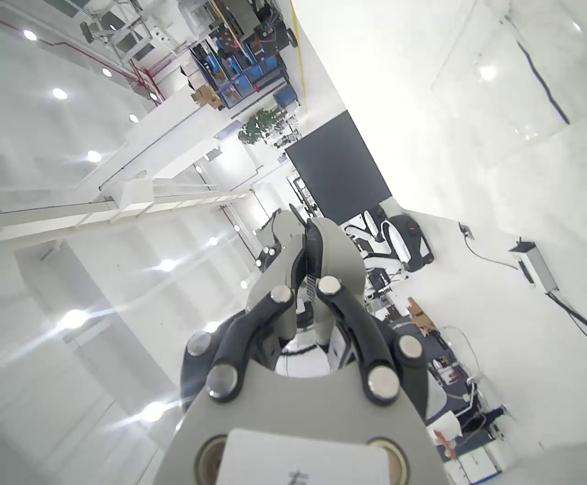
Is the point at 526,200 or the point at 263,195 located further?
the point at 263,195

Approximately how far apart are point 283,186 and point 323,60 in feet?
21.434

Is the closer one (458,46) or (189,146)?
(458,46)

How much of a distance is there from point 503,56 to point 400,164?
0.315 m

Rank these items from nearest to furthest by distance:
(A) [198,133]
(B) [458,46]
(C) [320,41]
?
(B) [458,46] → (C) [320,41] → (A) [198,133]

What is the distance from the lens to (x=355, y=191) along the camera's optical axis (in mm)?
1722

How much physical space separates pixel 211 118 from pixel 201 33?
4.724 ft

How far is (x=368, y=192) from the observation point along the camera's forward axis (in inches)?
68.19

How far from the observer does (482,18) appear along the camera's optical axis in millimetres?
155

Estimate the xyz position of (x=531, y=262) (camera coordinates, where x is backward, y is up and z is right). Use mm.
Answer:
(-1061, -150, 1173)

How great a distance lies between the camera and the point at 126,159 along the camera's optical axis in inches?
171.71

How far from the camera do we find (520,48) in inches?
5.61

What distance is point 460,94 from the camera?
0.733 ft

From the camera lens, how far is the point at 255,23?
307.1 cm

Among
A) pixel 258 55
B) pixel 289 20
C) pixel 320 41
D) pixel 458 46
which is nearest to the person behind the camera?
pixel 458 46

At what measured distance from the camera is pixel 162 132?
14.280ft

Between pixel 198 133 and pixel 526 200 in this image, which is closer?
pixel 526 200

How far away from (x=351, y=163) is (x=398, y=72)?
143.5cm

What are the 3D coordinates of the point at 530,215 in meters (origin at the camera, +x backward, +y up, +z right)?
(-0.218, 0.019, 0.241)

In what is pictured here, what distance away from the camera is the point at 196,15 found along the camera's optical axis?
3017 millimetres

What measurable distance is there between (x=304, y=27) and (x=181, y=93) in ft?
16.088

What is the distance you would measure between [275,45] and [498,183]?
13.727 ft

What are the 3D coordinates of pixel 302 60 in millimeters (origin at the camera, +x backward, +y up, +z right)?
(-3193, 2605, 32)
